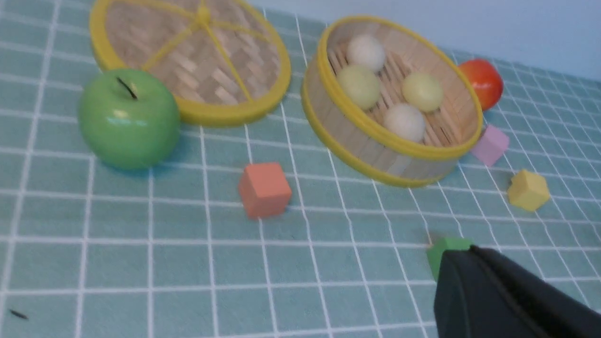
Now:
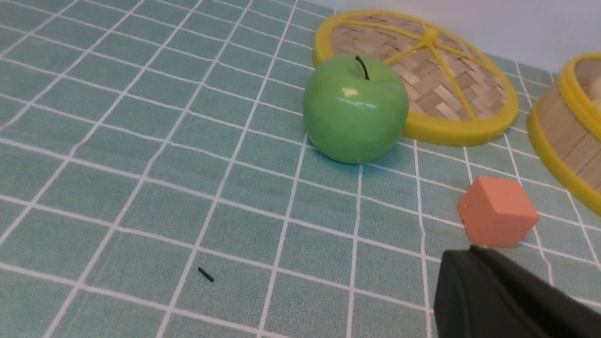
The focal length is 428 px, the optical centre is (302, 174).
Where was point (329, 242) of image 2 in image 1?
[127, 253]
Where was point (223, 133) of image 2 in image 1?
[5, 163]
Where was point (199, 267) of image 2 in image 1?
[10, 310]
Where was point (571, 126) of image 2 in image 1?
[324, 98]
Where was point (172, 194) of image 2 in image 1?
out of view
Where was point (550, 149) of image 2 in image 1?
[313, 115]
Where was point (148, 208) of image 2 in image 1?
out of view
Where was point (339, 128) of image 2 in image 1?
[119, 150]
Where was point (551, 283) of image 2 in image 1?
[309, 237]
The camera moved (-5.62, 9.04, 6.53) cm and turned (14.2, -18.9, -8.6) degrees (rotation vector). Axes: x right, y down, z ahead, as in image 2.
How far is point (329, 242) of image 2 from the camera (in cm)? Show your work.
Same point in image 1: (127, 253)
Lens distortion: small
Corrected for the turn = (127, 253) rotated by (-14.2, 18.9, 8.6) degrees = (253, 342)
Parallax in y = 342 - 242 = 100 px
Pixels from centre = 342 - 174 = 168 px
Depth = (focal length · move down - pixels from centre · move ahead) / parallax = (428 · 9.04 - 168 · 6.53) / 100 = (3869.12 - 1097.04) / 100 = 2772.08 / 100 = 27.7 cm
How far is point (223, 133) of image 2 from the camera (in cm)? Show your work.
Same point in image 1: (5, 163)
Lens distortion: small
Corrected for the turn = (5, 163) rotated by (-14.2, 18.9, 8.6) degrees = (175, 236)
Parallax in y = 236 - 133 = 103 px
Pixels from centre = 236 - 174 = 62 px
Depth = (focal length · move down - pixels from centre · move ahead) / parallax = (428 · 9.04 - 62 · 6.53) / 103 = (3869.12 - 404.86) / 103 = 3464.26 / 103 = 33.6 cm
